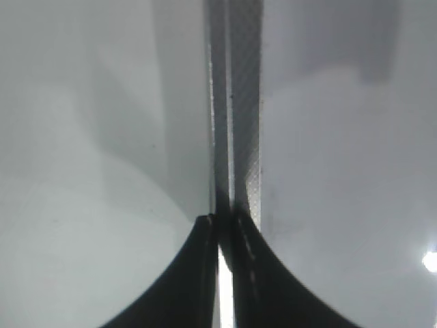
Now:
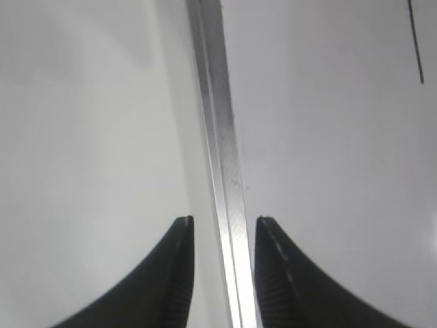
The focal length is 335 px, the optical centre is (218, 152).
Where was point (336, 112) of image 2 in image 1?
[396, 163]
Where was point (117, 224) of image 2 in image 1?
[63, 303]
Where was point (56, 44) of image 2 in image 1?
out of view
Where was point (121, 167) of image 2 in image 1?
[71, 225]
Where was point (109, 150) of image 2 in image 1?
[53, 201]
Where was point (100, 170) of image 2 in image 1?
[39, 229]
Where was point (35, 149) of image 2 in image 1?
out of view
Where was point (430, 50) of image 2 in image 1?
out of view
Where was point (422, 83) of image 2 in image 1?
out of view
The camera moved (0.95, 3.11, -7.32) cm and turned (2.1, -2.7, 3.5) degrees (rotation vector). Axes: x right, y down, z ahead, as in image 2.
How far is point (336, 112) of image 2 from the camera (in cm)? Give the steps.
In image 1: (396, 163)
Lens distortion: small
With the camera's turn undone = (396, 163) rotated by (-2.1, 2.7, -3.5) degrees = (418, 164)
Disparity in x = 418 - 336 = 82 px
Pixels from centre = 418 - 218 = 200 px
Depth = (focal length * move right - pixels from centre * move ahead) / disparity = (335 * 0.95 - 200 * (-7.32)) / 82 = (318.25 - (-1464)) / 82 = 1782.25 / 82 = 21.7 cm
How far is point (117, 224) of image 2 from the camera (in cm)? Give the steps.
In image 1: (63, 303)
Lens distortion: small
With the camera's turn undone = (63, 303) rotated by (-2.1, 2.7, -3.5) degrees = (89, 324)
Disparity in y = 324 - 224 = 100 px
Pixels from centre = 324 - 152 = 172 px
Depth = (focal length * move down - pixels from centre * move ahead) / disparity = (335 * 3.11 - 172 * (-7.32)) / 100 = (1041.85 - (-1259.04)) / 100 = 2300.89 / 100 = 23.0 cm
